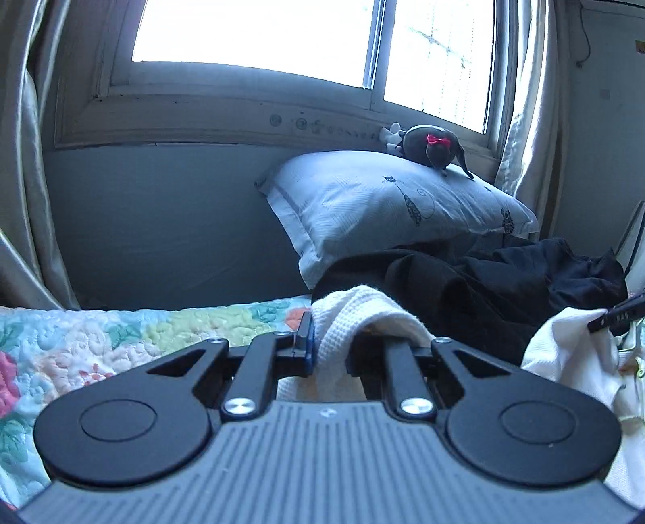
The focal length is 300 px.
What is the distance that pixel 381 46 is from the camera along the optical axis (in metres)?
0.731

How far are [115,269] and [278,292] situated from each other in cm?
44.5

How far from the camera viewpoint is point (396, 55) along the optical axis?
809mm

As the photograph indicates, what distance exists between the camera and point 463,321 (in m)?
0.231

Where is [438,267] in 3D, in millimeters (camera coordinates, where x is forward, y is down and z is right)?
(245, 14, 95)

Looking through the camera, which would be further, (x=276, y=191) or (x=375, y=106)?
(x=375, y=106)

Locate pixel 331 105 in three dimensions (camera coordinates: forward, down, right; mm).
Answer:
(741, -385, 14)

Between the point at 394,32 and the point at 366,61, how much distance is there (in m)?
0.169

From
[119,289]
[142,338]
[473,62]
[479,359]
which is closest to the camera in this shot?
[479,359]

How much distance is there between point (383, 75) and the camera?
77.7cm

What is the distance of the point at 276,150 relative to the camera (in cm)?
69.4

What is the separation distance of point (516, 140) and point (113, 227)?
1400mm

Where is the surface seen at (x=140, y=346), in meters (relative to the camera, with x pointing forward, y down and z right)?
(0.262, 0.100, -0.195)

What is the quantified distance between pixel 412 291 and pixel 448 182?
1.540ft

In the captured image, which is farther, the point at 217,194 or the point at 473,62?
the point at 473,62

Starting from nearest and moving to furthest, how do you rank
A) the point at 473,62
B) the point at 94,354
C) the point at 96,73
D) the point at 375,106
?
the point at 94,354
the point at 96,73
the point at 375,106
the point at 473,62

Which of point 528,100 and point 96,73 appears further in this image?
point 528,100

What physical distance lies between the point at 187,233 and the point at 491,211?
28.28 inches

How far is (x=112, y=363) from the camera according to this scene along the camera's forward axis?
22.6 cm

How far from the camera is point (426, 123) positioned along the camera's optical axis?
0.937 meters

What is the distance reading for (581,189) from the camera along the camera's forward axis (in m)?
1.101

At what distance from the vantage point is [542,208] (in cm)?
101.5

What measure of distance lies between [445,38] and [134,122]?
108.0 cm
